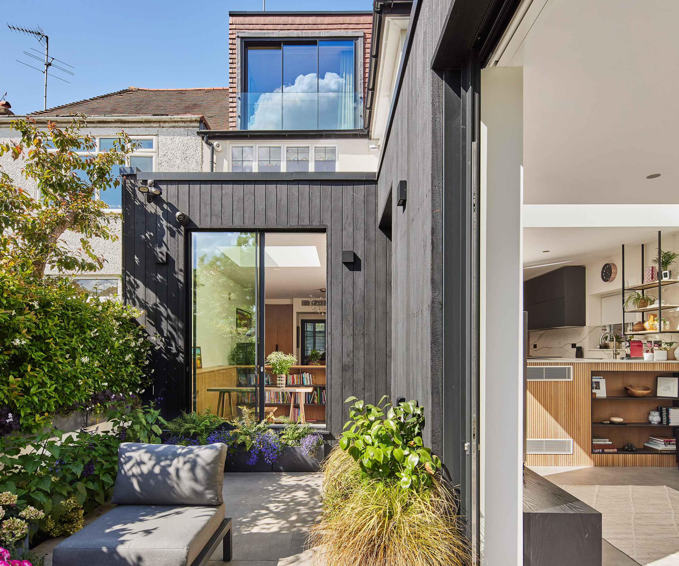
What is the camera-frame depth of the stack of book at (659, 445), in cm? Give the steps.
Opposite edges: (644, 443), (676, 446)
Actual size across the view ≈ 35.9 cm
Apparent size = √((676 - 644)² + (446 - 443)²) = 32 px
Focal length ≈ 430 px
Distance from the camera = focal length × actual size / apparent size = 430 × 35.9 / 32 = 482.4 cm
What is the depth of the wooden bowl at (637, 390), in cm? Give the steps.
Opposite edges: (624, 388), (651, 390)
Actual size across the view ≈ 30.1 cm
Apparent size = √((651 - 624)² + (390 - 388)²) = 27 px
Distance from the camera = focal length × actual size / apparent size = 430 × 30.1 / 27 = 479.4 cm
